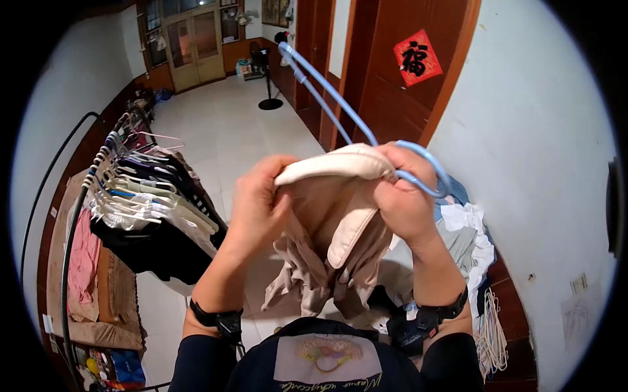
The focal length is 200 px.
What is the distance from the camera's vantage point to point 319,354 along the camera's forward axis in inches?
9.30

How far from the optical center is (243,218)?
0.200m

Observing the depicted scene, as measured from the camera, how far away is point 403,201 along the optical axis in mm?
176

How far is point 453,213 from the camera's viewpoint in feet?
2.347

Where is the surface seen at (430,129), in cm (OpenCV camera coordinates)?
(59.9, -40.9, 87.1)

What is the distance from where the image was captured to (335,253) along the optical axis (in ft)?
0.791

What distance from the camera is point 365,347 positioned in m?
0.246

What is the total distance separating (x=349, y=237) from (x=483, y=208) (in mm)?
875

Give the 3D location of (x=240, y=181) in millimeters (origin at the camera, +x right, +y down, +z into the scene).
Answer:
(-82, -29, 208)

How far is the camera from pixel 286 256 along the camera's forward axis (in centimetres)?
37.7

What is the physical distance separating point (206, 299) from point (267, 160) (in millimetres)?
212

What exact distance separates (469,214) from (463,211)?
0.122 feet

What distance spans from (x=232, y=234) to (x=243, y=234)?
0.019 meters

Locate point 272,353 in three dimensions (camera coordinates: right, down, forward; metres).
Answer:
(-0.060, 0.205, 0.223)

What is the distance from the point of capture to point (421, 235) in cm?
18.3

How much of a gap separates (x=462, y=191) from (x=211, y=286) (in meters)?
0.975

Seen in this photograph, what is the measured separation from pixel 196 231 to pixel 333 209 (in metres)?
0.450

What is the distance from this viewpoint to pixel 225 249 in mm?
214
